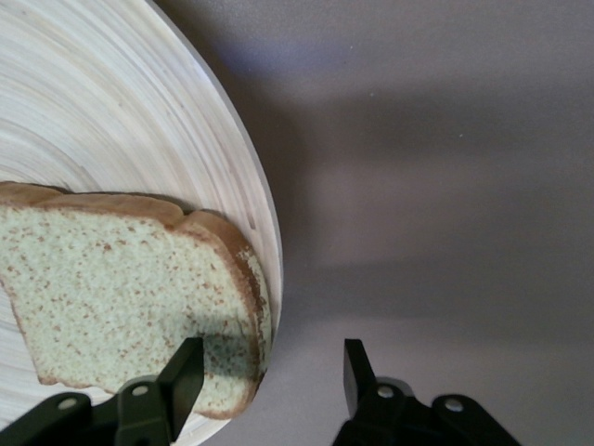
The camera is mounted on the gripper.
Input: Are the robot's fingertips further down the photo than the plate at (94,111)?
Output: yes
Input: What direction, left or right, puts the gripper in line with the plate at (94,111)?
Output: left
